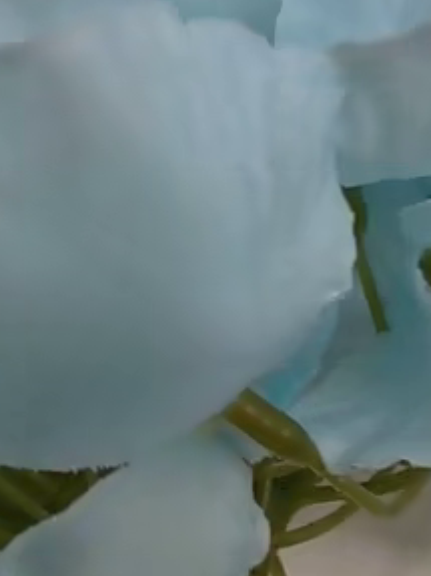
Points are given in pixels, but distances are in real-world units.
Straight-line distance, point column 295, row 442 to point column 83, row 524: 0.022 m.
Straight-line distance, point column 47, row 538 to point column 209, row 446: 0.020 m.
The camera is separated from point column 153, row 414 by 0.065 m.
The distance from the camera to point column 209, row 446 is 0.081 m.
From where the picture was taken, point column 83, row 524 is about 0.069 m away.
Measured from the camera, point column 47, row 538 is 0.067 m away.
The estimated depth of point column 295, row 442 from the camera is 0.075 m.
